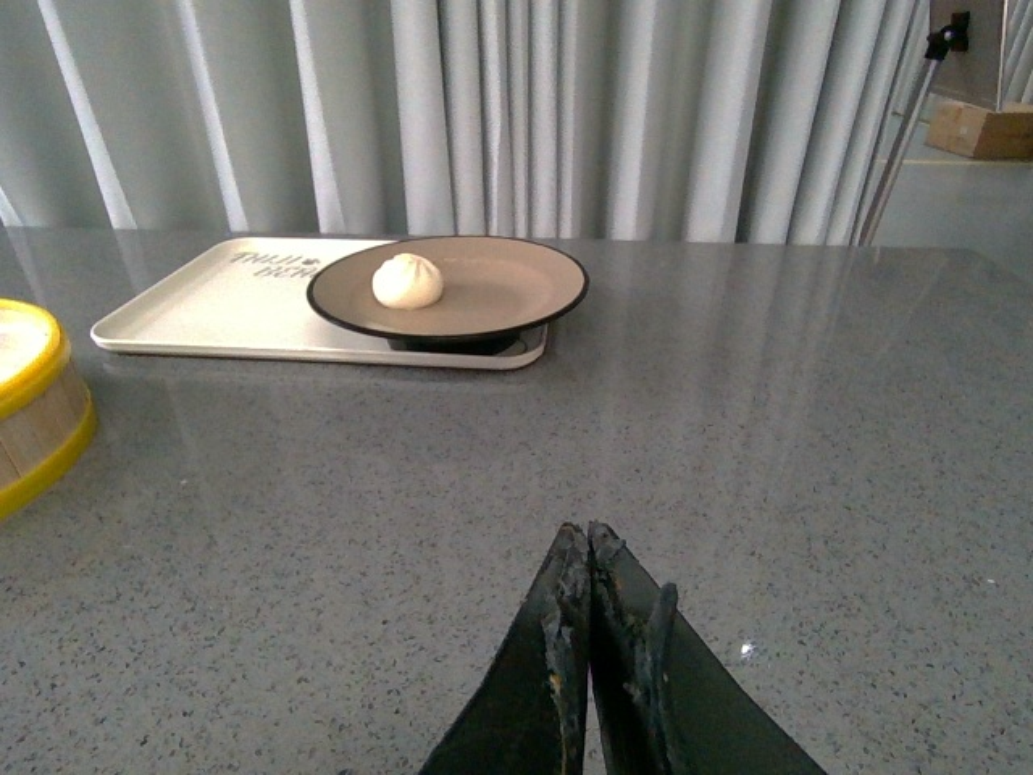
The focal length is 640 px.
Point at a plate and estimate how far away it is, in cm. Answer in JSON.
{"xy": [507, 286], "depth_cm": 56.0}
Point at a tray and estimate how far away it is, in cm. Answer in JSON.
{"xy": [234, 302], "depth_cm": 59.8}
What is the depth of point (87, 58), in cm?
69.6
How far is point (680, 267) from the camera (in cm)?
69.0
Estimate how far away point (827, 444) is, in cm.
40.6
